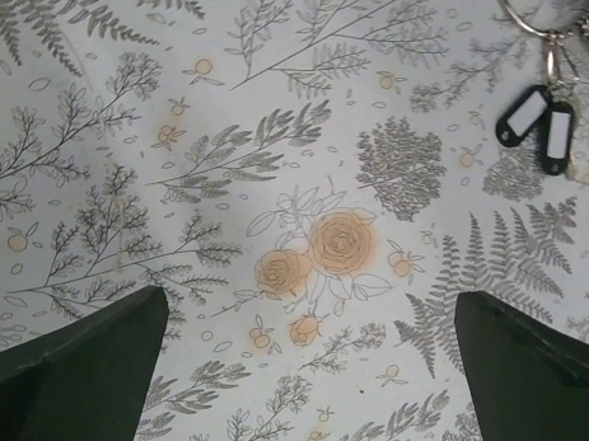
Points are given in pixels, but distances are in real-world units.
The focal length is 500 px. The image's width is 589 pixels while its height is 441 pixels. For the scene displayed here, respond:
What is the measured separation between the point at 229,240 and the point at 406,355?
13.4 centimetres

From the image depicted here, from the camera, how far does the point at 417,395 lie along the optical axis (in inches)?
12.38

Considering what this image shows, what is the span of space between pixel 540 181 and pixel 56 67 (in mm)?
298

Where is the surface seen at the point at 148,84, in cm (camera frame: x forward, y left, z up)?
(27.0, 7.8, 7.2)

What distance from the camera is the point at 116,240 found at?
0.890 feet

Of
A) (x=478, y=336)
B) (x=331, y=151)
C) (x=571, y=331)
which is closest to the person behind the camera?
(x=478, y=336)

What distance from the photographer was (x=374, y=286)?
0.304 meters

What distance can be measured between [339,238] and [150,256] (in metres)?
0.108

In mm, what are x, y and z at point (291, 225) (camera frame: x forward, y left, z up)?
(291, 1, -3)

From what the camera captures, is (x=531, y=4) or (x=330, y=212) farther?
(x=531, y=4)

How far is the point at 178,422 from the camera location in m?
0.283

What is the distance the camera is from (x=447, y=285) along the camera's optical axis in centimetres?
31.4

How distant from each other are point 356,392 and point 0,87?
10.23 inches

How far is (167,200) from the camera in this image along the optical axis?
275 millimetres

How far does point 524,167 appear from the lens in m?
0.321

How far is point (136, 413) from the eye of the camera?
5.02 inches

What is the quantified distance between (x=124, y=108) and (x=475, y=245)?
227 mm

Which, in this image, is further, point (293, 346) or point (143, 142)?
point (293, 346)

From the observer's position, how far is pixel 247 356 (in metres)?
0.289

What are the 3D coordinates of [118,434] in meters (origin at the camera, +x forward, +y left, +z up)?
(0.116, 0.041, -0.050)

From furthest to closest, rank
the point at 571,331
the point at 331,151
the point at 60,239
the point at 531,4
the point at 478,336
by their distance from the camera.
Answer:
the point at 571,331 → the point at 531,4 → the point at 331,151 → the point at 60,239 → the point at 478,336

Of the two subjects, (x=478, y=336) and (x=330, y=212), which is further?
(x=330, y=212)

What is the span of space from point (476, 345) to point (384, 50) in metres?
0.212
